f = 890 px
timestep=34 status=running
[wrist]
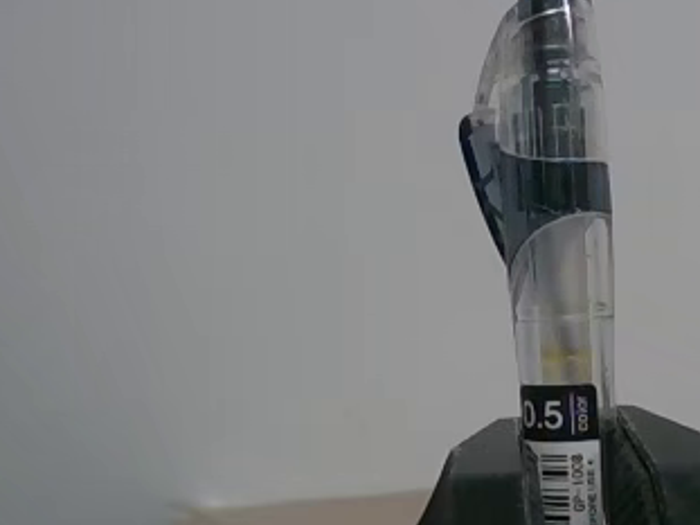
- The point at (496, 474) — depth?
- roughly 0.080 m
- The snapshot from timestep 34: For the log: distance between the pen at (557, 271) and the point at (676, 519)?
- roughly 0.034 m
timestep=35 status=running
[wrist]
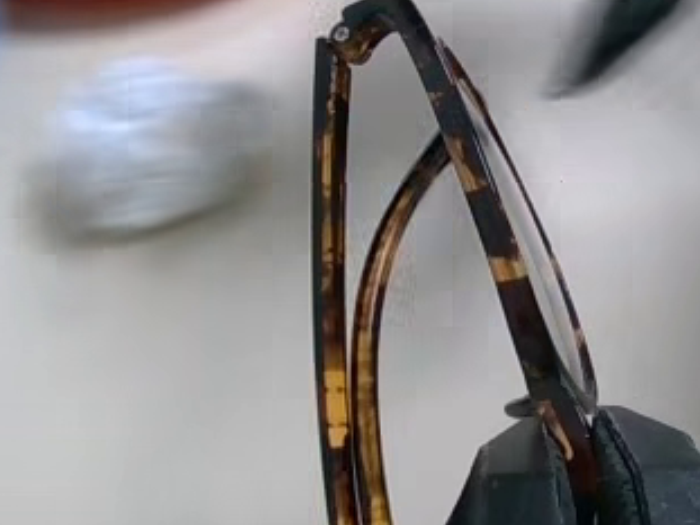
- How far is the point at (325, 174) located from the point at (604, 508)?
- roughly 0.082 m
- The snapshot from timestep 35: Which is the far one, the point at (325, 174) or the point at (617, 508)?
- the point at (325, 174)
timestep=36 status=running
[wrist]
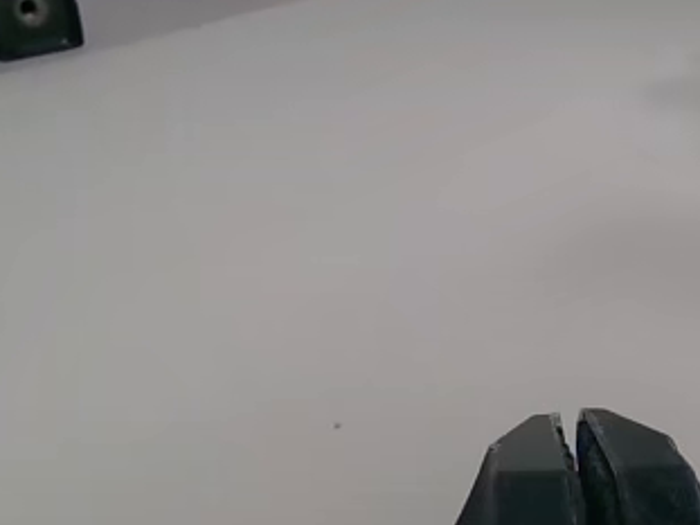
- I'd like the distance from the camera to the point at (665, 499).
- roughly 0.071 m
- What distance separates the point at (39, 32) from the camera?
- roughly 0.469 m
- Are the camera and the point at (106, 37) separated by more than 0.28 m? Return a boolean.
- true
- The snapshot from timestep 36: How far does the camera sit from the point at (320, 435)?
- roughly 0.218 m
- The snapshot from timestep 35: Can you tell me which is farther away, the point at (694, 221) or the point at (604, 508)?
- the point at (694, 221)
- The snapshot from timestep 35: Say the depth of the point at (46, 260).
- roughly 0.263 m
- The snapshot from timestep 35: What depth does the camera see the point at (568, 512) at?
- roughly 0.070 m
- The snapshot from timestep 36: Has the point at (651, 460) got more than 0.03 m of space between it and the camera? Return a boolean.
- true
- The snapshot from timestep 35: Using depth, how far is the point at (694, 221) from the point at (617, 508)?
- roughly 0.198 m
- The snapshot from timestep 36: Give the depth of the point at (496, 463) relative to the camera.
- roughly 0.079 m
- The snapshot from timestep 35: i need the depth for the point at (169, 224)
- roughly 0.268 m
